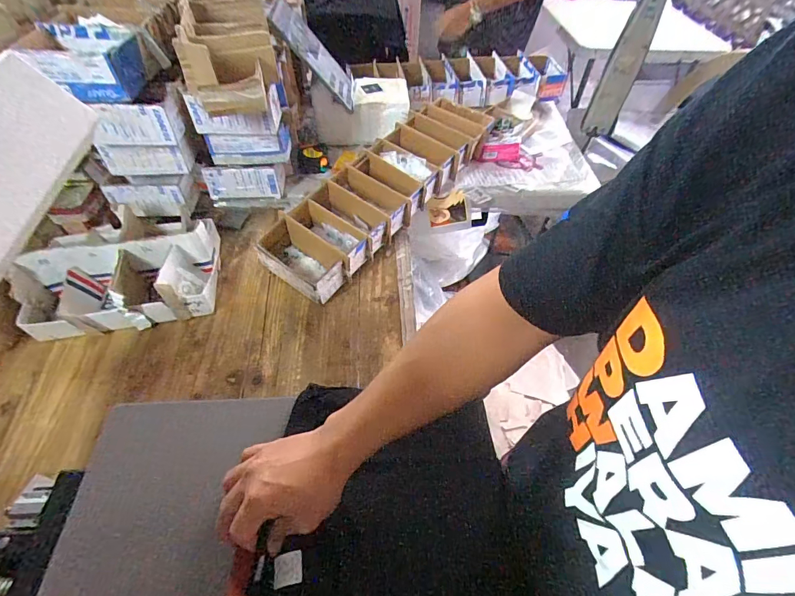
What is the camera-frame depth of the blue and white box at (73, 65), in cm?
65.0
